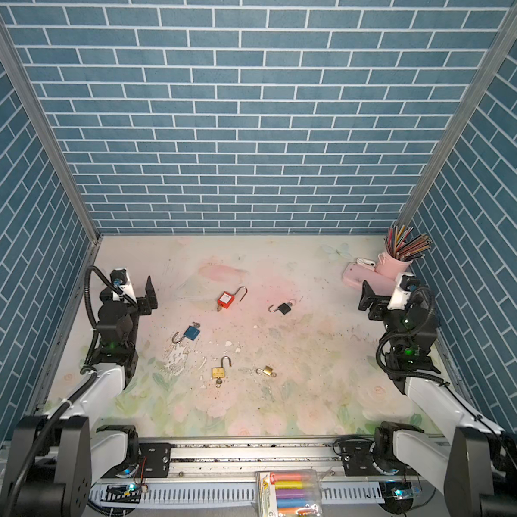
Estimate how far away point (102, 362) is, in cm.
62.6
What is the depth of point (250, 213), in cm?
120.0
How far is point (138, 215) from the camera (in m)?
1.205
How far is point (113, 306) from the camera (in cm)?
65.5
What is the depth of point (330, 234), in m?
1.271
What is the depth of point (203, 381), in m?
0.876
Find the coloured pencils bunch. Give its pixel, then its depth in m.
(400, 242), 1.059 m
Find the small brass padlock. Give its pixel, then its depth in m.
(268, 371), 0.892 m
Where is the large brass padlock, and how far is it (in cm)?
(217, 372), 88.4 cm
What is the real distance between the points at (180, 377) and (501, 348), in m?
0.826
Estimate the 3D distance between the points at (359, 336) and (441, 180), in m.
0.567
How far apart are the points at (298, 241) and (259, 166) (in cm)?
34.3
